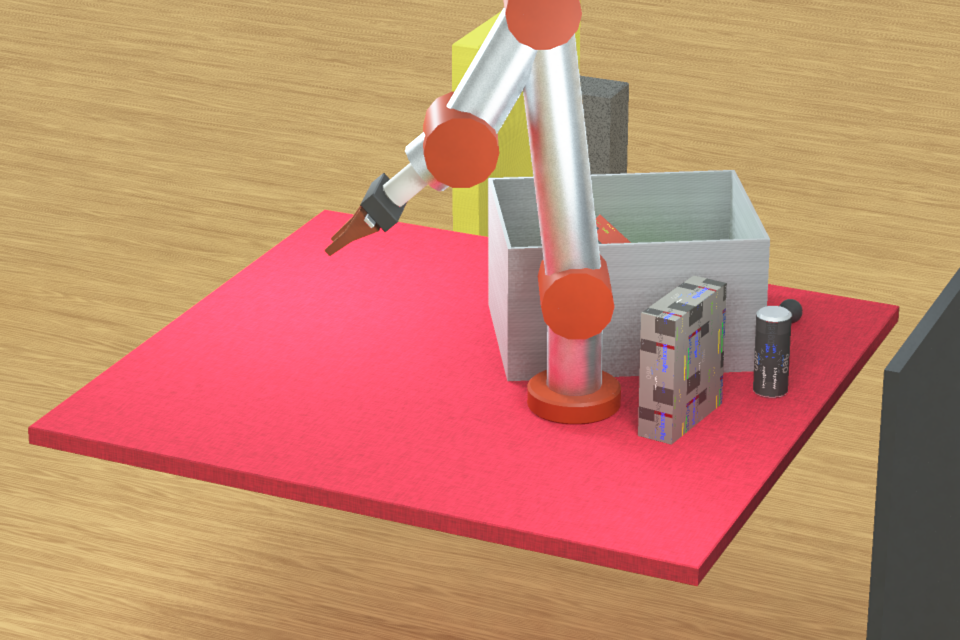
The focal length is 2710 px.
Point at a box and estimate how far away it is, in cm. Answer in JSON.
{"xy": [681, 359], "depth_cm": 393.3}
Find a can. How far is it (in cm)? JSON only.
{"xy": [772, 352], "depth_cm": 407.6}
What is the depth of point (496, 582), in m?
5.009
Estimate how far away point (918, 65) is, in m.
7.759
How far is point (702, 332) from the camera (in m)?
3.977
